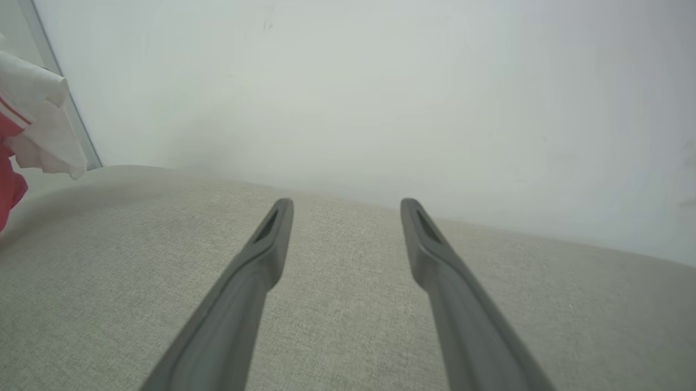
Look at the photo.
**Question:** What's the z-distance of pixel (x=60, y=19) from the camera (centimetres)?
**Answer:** 62.4

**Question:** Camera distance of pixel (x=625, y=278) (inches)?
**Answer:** 11.8

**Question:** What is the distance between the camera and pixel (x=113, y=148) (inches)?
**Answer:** 31.1

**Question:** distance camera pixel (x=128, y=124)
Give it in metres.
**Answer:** 0.719

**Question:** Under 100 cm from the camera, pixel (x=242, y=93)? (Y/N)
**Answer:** Y

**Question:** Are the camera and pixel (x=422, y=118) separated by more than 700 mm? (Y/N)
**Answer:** N

